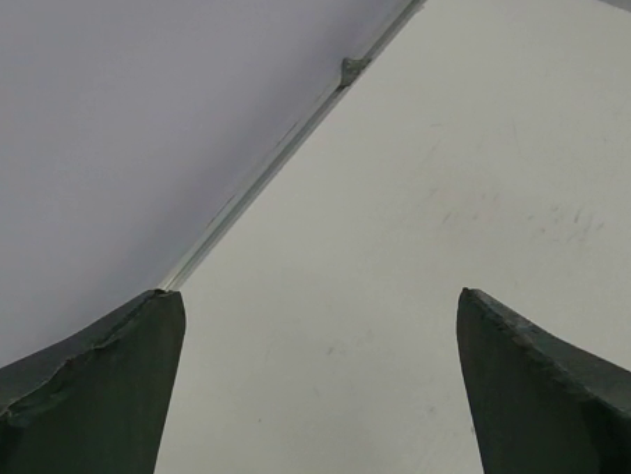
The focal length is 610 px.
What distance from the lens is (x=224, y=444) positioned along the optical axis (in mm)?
526

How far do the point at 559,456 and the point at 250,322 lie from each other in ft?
1.63

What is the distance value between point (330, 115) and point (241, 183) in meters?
0.12

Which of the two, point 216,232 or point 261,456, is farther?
point 216,232

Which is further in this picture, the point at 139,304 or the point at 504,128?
the point at 504,128

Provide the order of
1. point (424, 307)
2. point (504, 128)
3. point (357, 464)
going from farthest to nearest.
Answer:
point (504, 128) → point (424, 307) → point (357, 464)

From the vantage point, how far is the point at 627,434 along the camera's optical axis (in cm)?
6.5

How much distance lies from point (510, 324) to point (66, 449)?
79 millimetres

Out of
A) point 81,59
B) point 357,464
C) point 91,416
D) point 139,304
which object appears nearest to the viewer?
point 91,416

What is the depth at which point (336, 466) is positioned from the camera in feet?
1.62

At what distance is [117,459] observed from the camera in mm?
106

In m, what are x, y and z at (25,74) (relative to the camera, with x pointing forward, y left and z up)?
(0.417, 0.202, 0.115)

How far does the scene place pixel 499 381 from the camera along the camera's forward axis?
113mm

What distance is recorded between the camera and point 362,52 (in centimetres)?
70.6

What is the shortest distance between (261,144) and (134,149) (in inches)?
6.65

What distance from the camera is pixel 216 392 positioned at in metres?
0.55

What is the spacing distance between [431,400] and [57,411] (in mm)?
449

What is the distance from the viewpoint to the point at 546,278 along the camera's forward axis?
51.2 cm

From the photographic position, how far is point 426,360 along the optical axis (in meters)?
0.51

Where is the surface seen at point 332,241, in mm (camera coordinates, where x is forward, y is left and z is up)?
(581, -19, -2)

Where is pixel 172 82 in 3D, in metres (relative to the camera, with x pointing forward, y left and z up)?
(0.523, 0.124, 0.137)

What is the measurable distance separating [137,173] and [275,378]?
0.736ft
